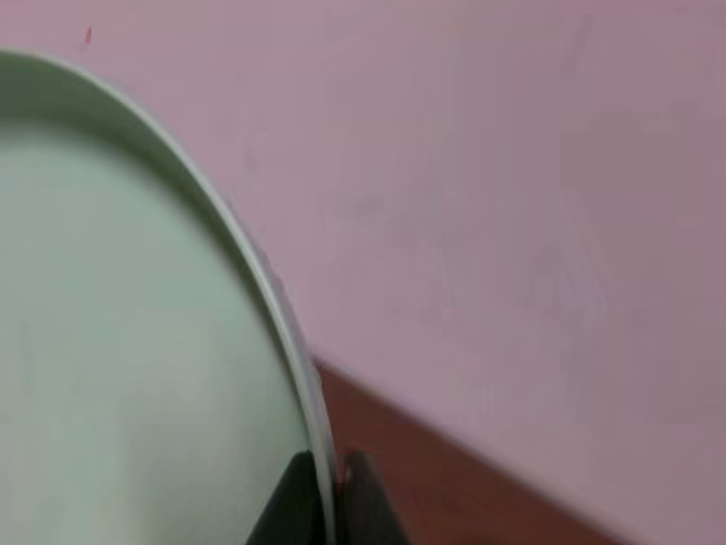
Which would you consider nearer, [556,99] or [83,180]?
[83,180]

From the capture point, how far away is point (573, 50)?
1.186ft

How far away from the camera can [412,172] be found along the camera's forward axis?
402mm

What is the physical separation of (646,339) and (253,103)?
30.9cm

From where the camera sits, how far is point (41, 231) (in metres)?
0.13

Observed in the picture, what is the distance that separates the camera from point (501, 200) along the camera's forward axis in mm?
387

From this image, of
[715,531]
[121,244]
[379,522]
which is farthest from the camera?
[715,531]

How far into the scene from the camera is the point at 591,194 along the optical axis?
0.37m

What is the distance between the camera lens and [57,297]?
129 millimetres

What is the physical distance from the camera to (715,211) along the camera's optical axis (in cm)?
35.4

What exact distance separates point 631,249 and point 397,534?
1.137 ft

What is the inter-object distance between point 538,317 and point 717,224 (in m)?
0.12

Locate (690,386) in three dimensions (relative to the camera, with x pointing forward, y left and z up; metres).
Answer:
(0.386, -0.205, -0.072)

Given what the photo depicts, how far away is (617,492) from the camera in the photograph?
42.9 cm

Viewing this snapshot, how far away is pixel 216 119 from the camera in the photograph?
1.452ft

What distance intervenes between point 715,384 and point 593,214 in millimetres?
131

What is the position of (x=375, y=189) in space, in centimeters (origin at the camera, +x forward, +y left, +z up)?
(41.4, -0.8, 5.7)

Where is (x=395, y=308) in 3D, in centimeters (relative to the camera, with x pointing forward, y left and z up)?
(44.0, -2.3, -2.6)

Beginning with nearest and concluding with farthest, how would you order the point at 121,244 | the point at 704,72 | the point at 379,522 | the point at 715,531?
the point at 379,522 < the point at 121,244 < the point at 704,72 < the point at 715,531

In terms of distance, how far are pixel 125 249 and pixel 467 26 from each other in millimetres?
311

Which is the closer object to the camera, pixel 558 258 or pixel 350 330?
pixel 558 258

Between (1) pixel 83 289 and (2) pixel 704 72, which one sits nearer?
(1) pixel 83 289

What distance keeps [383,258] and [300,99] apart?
126mm
